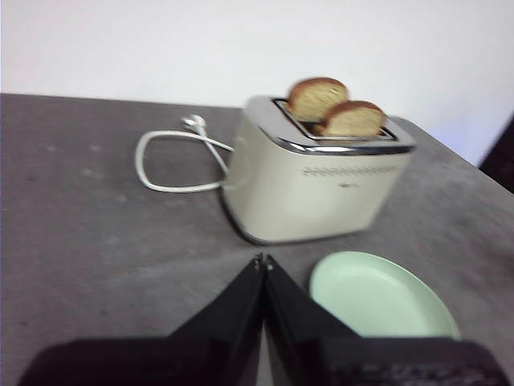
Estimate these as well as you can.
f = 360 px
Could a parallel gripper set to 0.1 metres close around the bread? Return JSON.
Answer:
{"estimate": true}
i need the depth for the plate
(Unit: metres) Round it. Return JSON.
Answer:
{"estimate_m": 0.51}
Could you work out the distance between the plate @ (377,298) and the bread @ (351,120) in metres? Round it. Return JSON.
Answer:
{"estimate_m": 0.25}
